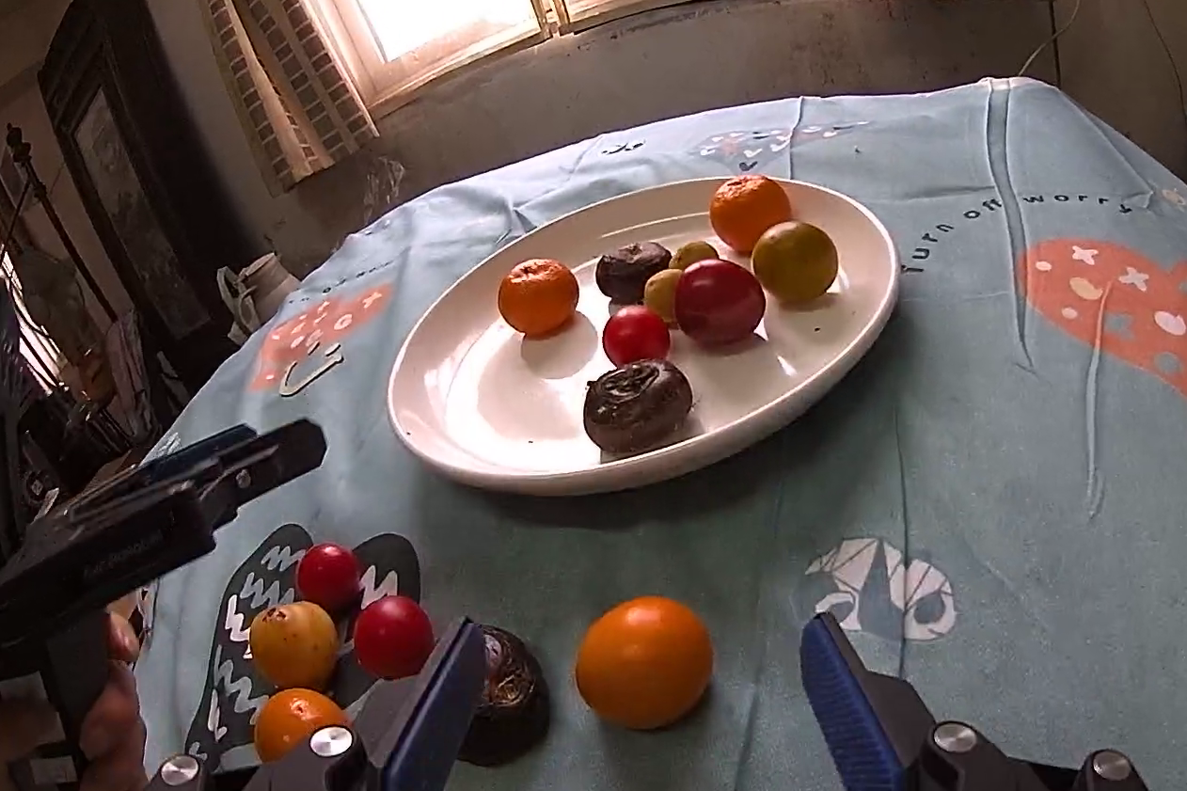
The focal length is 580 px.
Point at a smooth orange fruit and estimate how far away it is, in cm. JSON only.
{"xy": [646, 672], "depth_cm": 13.9}
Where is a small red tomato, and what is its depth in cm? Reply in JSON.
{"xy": [637, 334], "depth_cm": 23.7}
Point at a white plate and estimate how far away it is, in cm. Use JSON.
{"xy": [486, 390], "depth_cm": 28.8}
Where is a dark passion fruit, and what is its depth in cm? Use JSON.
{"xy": [505, 691], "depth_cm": 15.4}
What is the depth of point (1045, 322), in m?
0.192
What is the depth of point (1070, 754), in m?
0.100
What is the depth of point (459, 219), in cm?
53.4
